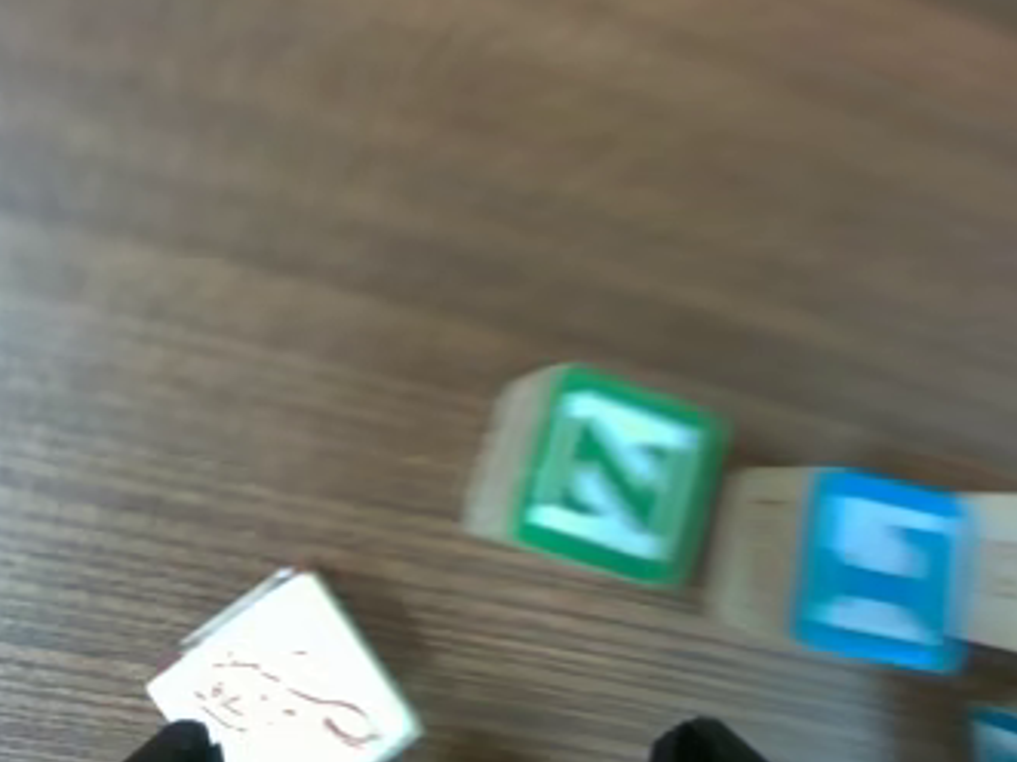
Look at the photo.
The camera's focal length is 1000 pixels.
Which is horizontally closer to the image's left edge, the cat cube at (606, 453) or the blue-edged cube at (843, 542)? The cat cube.
Interpolating halfway from the cat cube at (606, 453) toward the blue-edged cube at (843, 542), is the new point to the left or right of where you started? Right.
